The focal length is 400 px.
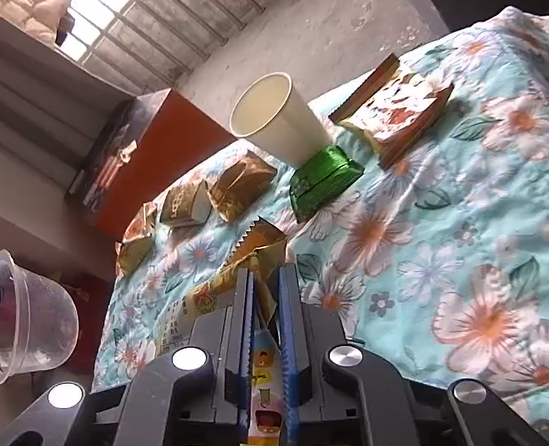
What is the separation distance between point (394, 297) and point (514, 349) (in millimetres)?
97

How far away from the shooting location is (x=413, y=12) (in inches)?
46.27

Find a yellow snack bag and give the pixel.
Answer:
[251,255]

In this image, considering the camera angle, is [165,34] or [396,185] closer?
[396,185]

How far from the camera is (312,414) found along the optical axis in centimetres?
6.8

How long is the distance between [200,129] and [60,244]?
2.279 feet

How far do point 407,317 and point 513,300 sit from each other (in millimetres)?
73

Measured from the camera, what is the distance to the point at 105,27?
2.068 m

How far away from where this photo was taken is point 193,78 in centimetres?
230.8

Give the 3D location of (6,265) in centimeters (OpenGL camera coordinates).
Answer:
(-17.4, -3.2, -22.0)

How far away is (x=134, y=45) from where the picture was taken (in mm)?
2206

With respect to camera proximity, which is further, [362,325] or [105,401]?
[362,325]

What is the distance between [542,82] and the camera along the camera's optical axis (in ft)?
0.913

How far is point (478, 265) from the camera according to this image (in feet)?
0.784

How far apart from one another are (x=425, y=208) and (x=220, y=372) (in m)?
0.243

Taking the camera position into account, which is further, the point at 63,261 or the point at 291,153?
the point at 63,261

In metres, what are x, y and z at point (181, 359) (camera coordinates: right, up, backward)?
(-0.019, -0.028, -0.078)

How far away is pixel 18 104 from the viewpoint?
1.211 metres
